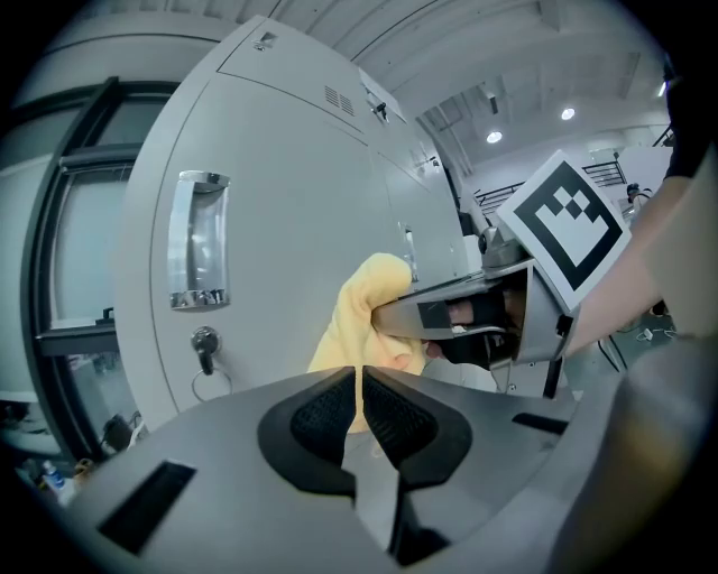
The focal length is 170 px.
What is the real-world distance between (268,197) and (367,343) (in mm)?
162

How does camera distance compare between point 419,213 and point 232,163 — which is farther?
point 419,213

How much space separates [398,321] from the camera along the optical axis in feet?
0.42

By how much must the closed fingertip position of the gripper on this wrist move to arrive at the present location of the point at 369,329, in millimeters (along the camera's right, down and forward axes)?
(3, -12, 41)

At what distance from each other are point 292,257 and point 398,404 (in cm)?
13.9

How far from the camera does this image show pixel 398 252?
27.5 cm

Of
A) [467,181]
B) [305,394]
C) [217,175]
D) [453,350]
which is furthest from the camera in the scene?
[467,181]

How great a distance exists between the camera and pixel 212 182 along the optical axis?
101 mm

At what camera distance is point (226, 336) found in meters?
0.10

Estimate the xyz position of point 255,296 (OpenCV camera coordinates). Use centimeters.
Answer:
(-8.2, 1.0, 12.3)

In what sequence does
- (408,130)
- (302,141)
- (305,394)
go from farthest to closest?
1. (408,130)
2. (302,141)
3. (305,394)

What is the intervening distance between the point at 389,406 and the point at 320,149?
0.27 meters

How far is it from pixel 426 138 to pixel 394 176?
62.8 cm

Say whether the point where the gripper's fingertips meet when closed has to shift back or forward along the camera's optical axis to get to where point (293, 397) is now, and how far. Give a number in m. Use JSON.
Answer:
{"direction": "back", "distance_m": 0.050}

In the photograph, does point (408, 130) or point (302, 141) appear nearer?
point (302, 141)

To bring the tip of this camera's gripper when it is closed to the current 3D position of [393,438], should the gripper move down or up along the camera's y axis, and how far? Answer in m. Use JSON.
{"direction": "down", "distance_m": 0.028}

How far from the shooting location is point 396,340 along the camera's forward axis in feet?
0.48

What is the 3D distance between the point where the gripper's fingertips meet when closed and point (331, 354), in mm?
50

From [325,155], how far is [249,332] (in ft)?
0.74

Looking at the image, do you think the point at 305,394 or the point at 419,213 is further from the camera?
the point at 419,213

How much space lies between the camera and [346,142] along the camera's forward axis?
221 millimetres

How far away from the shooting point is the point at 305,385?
0.07 meters

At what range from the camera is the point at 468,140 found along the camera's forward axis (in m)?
3.60

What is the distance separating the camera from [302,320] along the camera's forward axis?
0.488ft

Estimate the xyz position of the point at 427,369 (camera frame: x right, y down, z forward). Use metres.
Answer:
(0.142, 0.174, 0.309)

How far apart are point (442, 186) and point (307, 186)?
64.9 cm

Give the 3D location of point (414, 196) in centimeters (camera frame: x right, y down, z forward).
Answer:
(13.2, -20.4, 36.1)
